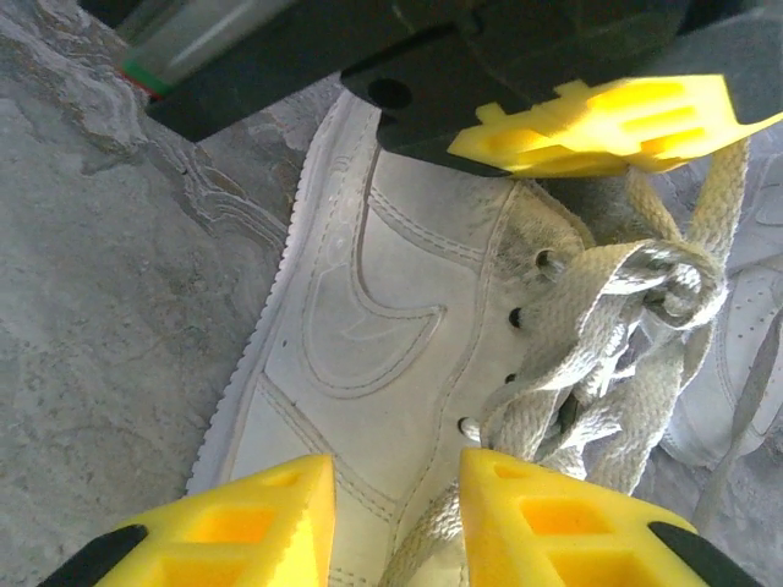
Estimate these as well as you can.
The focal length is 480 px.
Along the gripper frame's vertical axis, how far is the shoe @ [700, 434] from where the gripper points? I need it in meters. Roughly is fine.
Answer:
0.09 down
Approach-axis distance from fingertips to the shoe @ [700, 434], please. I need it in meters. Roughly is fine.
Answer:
0.11
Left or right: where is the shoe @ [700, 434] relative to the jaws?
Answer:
right
